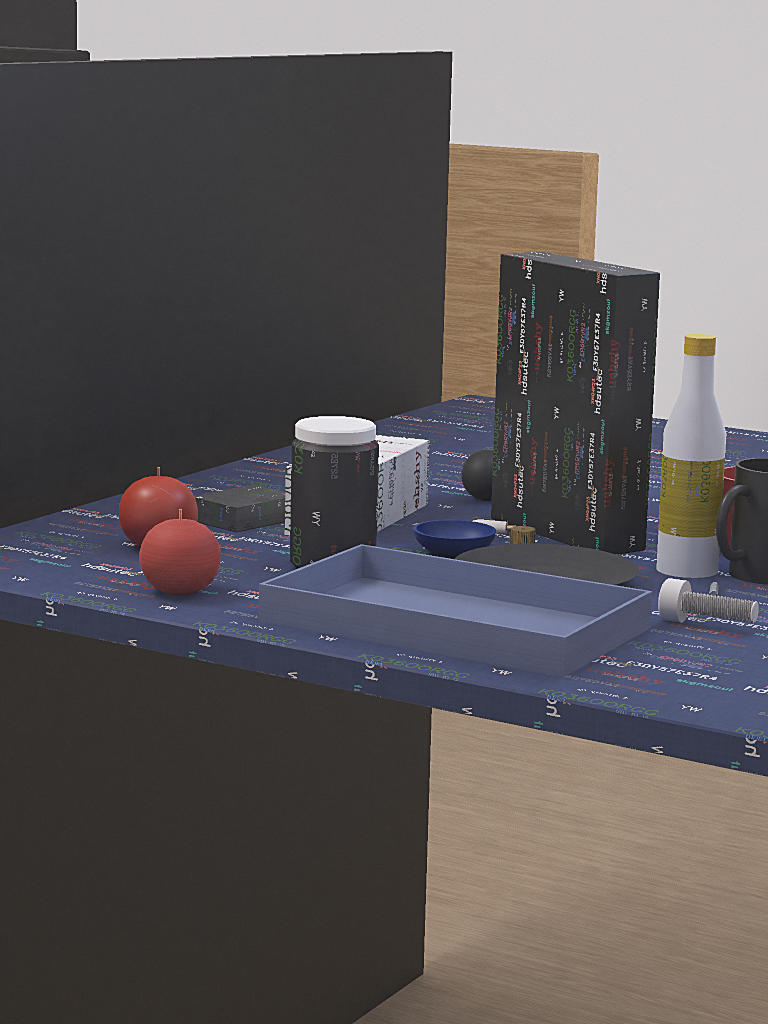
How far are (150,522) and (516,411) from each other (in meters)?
0.411

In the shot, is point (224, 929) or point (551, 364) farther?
point (224, 929)

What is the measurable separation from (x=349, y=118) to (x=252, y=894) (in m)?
0.999

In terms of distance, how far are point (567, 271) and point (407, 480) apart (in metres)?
0.297

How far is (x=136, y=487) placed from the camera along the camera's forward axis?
2.271m

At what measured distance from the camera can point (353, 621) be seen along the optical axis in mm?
2001

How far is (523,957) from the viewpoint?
3.498 meters

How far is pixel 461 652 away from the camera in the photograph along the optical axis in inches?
76.88

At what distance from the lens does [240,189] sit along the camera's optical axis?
2.741 meters

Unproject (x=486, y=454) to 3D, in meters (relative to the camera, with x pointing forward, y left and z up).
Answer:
(2.527, -0.112, 0.063)

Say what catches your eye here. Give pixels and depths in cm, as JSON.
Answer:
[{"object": "mug", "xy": [746, 522], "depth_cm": 222.1}, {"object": "bowl", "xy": [453, 536], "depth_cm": 234.1}]

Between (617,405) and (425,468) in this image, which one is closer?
(617,405)

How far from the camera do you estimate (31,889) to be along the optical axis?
257.6cm

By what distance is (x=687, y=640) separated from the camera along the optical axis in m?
2.026

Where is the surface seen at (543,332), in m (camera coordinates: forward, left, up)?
(2.355, -0.162, 0.182)

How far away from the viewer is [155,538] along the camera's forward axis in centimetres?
210.4

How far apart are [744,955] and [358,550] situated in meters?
1.592

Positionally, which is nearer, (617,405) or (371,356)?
(617,405)
